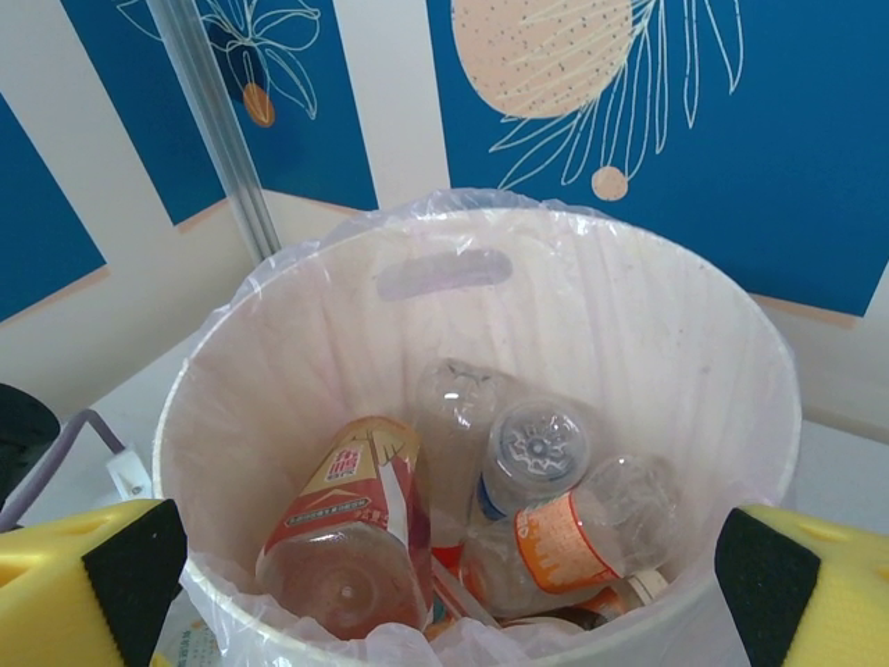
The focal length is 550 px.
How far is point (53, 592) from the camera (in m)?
0.066
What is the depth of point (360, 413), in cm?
37.6
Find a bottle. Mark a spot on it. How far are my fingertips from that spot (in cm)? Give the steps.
Where the fingertips would meet: pixel (449, 528), depth ~ 9.4 cm
Bottle: pixel (606, 531), depth ~ 30.1 cm
Forward = object depth - fingertip depth = 30.1 - 9.4 = 20.7 cm
Right of the fingertips ~ 9.0 cm
Down from the fingertips ~ 7.6 cm
Straight-line distance = sqrt(forward**2 + right**2 + down**2) = sqrt(20.7**2 + 9.0**2 + 7.6**2) = 23.8 cm
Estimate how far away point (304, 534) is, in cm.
22.0
